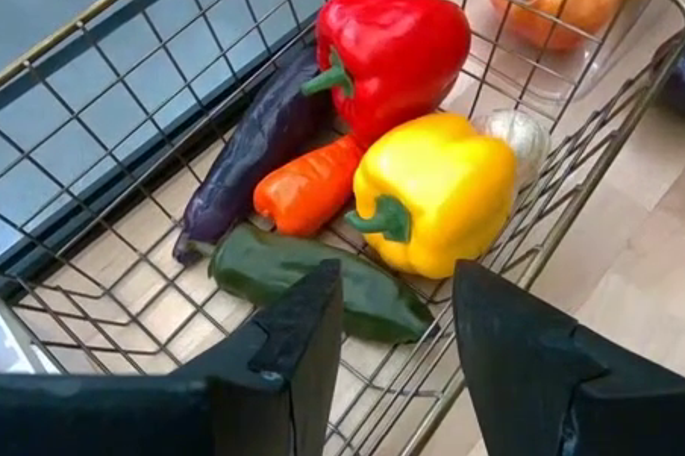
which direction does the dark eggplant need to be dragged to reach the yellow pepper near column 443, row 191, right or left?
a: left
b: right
b
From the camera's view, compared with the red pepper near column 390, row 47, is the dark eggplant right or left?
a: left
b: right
a
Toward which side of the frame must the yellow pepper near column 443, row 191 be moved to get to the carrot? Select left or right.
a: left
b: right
a
